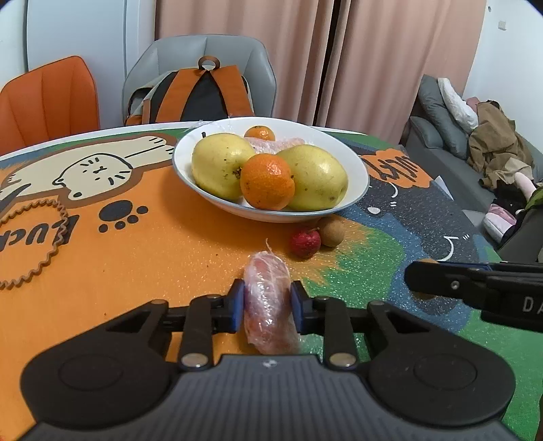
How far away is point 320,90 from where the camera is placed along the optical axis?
55.06 inches

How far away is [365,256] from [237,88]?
22.34 inches

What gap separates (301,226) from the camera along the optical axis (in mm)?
204

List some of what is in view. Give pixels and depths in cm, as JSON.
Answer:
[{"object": "worktop", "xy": [101, 258], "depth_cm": 17.4}, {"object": "wrapped fruit", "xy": [269, 302], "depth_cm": 13.2}, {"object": "backpack", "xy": [204, 95], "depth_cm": 57.8}]

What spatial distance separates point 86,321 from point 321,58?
5.111ft

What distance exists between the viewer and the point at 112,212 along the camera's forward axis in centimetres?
21.4

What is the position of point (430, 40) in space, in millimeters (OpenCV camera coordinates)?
(1199, -1370, 1180)

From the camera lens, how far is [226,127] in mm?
299

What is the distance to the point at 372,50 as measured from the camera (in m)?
1.206

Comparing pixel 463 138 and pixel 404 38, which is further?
pixel 463 138

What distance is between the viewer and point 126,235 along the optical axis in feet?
0.643

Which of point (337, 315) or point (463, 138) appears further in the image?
point (463, 138)

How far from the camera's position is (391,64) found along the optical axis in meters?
1.300

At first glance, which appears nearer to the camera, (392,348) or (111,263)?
(392,348)

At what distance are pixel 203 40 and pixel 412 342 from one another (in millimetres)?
892

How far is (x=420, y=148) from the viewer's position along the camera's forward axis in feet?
5.190

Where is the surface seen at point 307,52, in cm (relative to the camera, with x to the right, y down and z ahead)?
(22.3, -98.6, 117.9)

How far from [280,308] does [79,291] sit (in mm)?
152
